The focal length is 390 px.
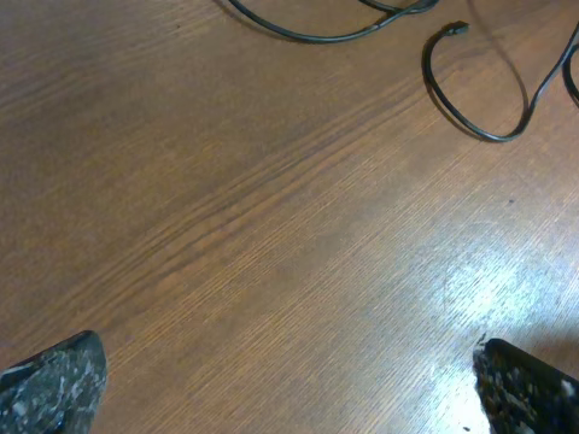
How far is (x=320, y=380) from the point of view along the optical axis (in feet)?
0.906

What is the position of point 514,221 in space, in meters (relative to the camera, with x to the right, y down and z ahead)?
(0.216, 0.004, 0.369)

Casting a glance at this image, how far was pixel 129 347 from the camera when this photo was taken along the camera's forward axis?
255 millimetres

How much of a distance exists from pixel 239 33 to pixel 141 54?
0.301 ft

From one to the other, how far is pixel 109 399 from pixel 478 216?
33.1 centimetres

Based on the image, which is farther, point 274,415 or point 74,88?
point 74,88

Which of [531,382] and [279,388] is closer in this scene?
[531,382]

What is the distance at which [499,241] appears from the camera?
1.168 feet

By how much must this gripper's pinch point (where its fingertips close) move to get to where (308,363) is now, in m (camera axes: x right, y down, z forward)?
(0.012, 0.070, 0.183)

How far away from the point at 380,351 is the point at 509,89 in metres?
0.334

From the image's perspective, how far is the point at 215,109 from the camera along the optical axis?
1.087ft

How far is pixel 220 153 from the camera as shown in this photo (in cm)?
31.8

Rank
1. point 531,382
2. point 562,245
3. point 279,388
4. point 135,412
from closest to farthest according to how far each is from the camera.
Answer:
point 531,382, point 135,412, point 279,388, point 562,245

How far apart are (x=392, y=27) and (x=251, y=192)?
258 mm

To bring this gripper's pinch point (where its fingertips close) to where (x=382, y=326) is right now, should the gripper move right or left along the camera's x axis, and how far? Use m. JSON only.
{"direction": "right", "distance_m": 0.071}

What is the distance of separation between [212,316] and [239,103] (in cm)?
18.0

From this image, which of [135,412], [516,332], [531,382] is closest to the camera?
[531,382]

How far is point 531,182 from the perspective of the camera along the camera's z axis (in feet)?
1.285

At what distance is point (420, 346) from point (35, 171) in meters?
0.312

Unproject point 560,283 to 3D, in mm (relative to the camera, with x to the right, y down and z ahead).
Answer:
(254, 63, 357)

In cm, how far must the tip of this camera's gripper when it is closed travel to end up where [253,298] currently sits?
19.3

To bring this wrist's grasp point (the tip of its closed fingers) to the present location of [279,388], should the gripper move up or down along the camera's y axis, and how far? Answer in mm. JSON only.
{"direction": "down", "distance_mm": 84}

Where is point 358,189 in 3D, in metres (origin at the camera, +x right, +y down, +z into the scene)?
(0.060, -0.024, 0.338)

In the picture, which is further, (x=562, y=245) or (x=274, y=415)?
(x=562, y=245)

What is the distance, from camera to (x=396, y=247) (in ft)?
1.074

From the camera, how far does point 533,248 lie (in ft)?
1.191

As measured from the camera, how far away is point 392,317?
1.002ft
